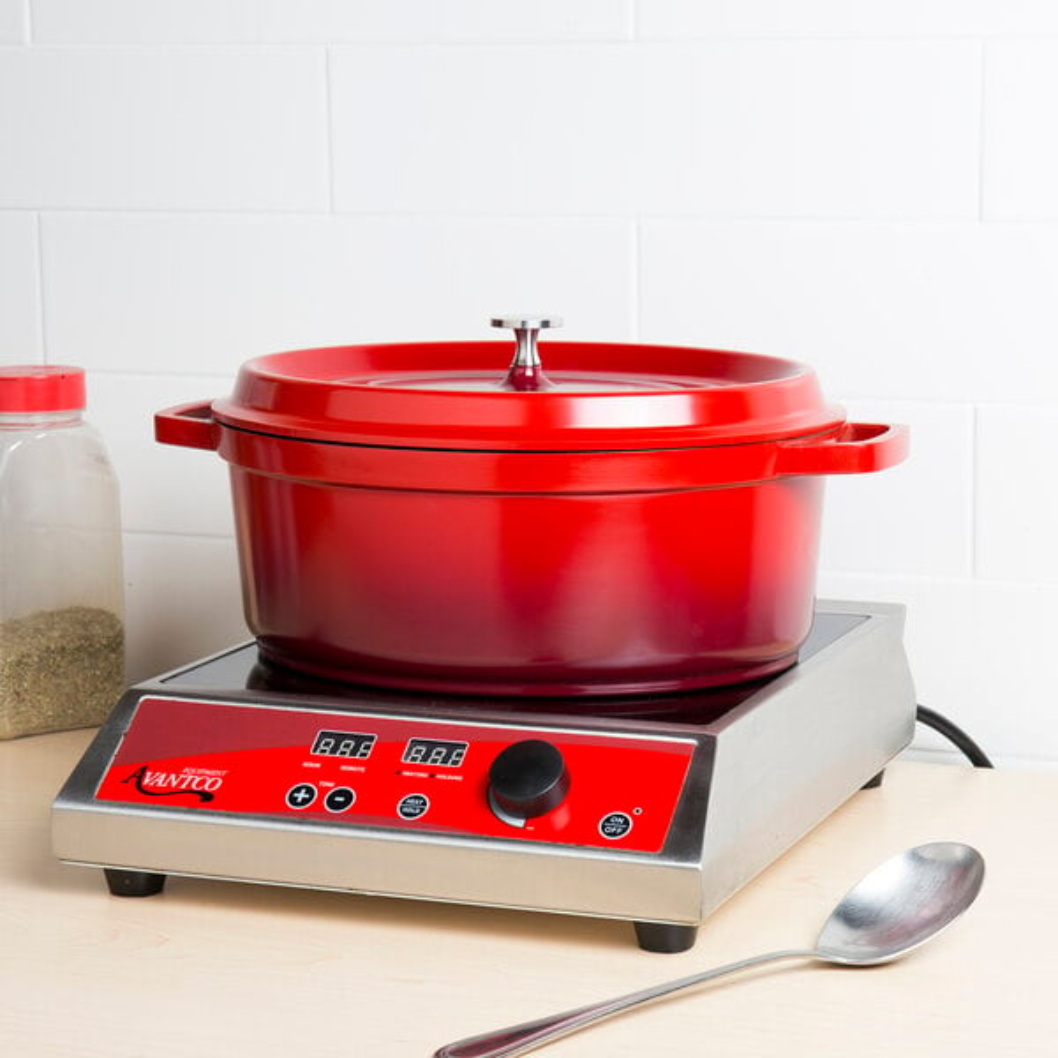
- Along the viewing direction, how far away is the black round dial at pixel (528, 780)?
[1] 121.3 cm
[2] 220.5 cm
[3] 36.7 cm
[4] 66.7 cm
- 1
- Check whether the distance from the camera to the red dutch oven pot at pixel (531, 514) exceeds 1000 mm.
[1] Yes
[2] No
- 1
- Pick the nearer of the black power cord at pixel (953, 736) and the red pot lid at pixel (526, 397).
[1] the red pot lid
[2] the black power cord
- 1
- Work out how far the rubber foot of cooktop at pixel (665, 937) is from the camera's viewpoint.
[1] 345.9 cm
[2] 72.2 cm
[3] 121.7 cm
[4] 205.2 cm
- 3
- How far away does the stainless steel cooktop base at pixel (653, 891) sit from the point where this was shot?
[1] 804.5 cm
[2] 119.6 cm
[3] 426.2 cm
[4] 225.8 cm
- 2
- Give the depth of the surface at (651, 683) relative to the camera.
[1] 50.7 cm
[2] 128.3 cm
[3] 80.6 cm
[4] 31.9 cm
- 2
